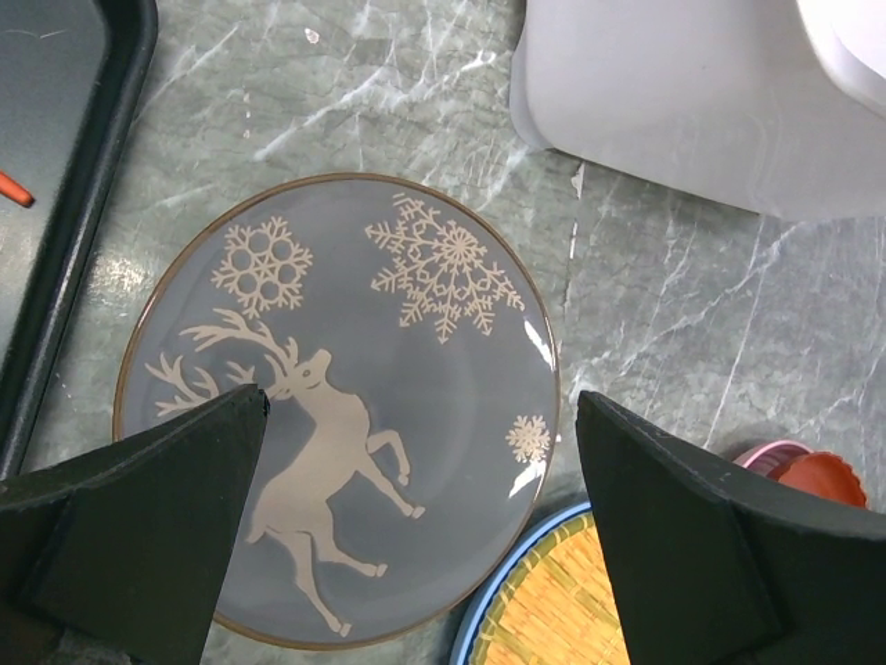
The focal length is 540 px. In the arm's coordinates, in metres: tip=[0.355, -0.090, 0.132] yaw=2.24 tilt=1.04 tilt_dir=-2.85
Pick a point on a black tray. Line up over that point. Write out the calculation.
Black tray: pixel (56, 139)
Spot straight below the gripper: (299, 384)
Error right in the picture: about -0.093 m
Error up in the picture: about 0.093 m
Picture right, in the arm's axes = (cos(yaw), sin(yaw)) = (cos(2.24), sin(2.24)) = (-0.620, 0.784)
Picture up, in the arm's axes = (-sin(yaw), cos(yaw)) = (-0.784, -0.620)
Move = error right * picture right + error up * picture up = -0.093 * (-0.620, 0.784) + 0.093 * (-0.784, -0.620) = (-0.015, -0.131) m
Target = tip + move = (0.355, -0.090) + (-0.015, -0.131) = (0.340, -0.221) m
Length of the move = sqrt((-0.015)^2 + (-0.131)^2) = 0.132 m
Lined up already (within 0.02 m)? 0.132 >= 0.02, so no
